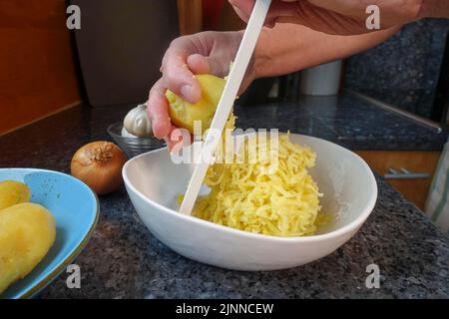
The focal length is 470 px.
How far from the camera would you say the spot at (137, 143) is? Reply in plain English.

The camera is separated from the spot at (137, 143) by 67.5 centimeters.

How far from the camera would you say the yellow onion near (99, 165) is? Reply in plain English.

The camera is separated from the yellow onion near (99, 165) by 57.6 centimeters.

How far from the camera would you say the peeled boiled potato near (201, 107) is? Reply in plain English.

The camera is separated from the peeled boiled potato near (201, 107) by 50.7 centimeters.

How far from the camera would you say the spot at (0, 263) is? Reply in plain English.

The camera is separated from the spot at (0, 263) by 36.8 centimeters.

